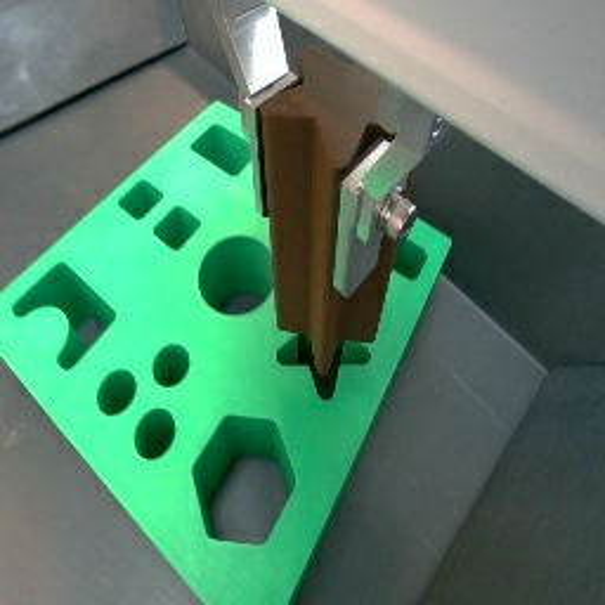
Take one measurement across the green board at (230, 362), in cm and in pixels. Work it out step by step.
Real size ≈ 23.0 cm
Edge pixels: (46, 254), (361, 440)
Size in pixels = √((361 − 46)² + (440 − 254)²) = 366 px
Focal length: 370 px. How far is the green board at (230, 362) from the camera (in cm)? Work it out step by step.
Depth = focal length × real size ÷ size in pixels = 370 × 23.0 ÷ 366 = 23.3 cm
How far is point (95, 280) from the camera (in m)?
0.245
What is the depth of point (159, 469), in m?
0.191
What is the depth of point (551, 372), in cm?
27.1
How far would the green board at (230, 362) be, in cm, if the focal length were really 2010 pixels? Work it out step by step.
Depth = focal length × real size ÷ size in pixels = 2010 × 23.0 ÷ 366 = 126.3 cm
